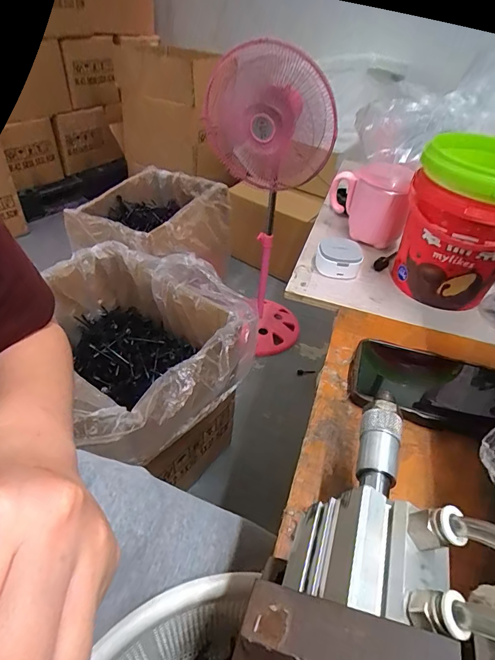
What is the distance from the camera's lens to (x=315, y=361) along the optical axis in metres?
1.355

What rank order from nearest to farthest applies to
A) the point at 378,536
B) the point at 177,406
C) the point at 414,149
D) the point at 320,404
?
the point at 378,536 < the point at 320,404 < the point at 414,149 < the point at 177,406

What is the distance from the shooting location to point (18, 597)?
10.7 cm

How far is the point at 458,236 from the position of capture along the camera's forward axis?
38.3 cm

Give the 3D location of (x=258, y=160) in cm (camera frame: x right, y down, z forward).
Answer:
(3.0, -46.3, 107.2)

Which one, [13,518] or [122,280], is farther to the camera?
[122,280]

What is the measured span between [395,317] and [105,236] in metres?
0.902

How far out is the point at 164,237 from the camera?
111.6cm

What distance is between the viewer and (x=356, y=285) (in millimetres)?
470

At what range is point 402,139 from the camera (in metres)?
0.543

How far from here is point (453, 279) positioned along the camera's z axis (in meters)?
0.414

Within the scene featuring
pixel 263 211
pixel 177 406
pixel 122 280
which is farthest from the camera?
pixel 263 211

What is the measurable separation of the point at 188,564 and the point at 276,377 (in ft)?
2.985

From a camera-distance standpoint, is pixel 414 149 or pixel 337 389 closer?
pixel 337 389

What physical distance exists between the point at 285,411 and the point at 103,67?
6.527ft

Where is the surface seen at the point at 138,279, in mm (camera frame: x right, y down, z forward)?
(-255, -117, 922)

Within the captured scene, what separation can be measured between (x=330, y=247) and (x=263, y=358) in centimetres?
89.0

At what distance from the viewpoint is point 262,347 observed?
4.525 ft

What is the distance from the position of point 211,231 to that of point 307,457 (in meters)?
1.061

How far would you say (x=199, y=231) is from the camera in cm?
127.1

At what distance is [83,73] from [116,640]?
2483mm

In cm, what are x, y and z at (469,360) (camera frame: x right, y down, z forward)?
(20.9, 2.9, 37.0)

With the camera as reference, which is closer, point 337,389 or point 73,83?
point 337,389
